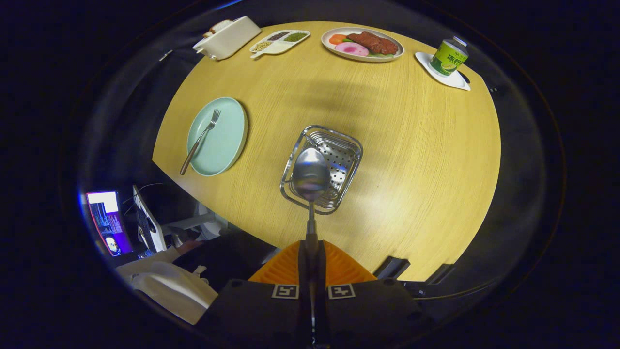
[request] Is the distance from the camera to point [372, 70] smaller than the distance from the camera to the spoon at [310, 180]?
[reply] no
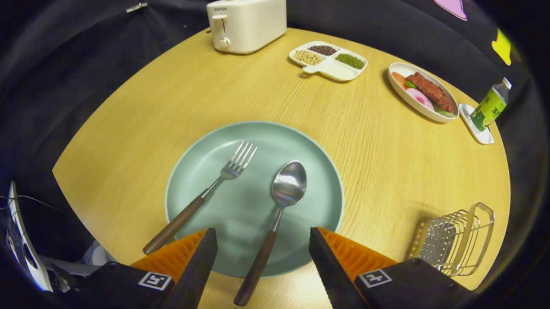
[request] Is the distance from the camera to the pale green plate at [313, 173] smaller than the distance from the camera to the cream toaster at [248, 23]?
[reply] yes
